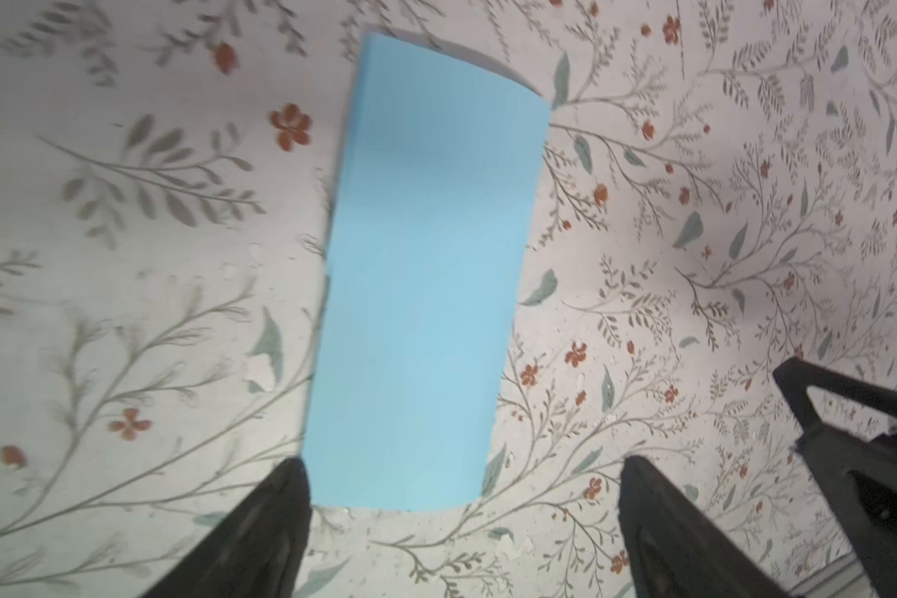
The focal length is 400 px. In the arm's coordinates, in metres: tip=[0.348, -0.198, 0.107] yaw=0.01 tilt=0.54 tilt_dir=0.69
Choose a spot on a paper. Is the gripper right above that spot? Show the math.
Paper: at (426, 282)
Where the gripper would land: (370, 340)
Offset right in the image ≈ 0.027 m
Offset up in the image ≈ 0.024 m
Image right, in the arm's axes = (cos(yaw), sin(yaw)) = (cos(0.01), sin(0.01)) = (1.000, 0.010)
Image up, in the arm's axes = (-sin(yaw), cos(yaw)) = (-0.010, 1.000)
Move = offset right * image right + offset up * image up = 0.027 * (1.000, 0.010) + 0.024 * (-0.010, 1.000) = (0.027, 0.024) m
New position = tip + move = (0.348, -0.198) + (0.027, 0.024) = (0.375, -0.174) m
Length of the move = sqrt(0.027^2 + 0.024^2) = 0.036 m
Lined up (within 0.02 m)? 0.036 >= 0.02, so no
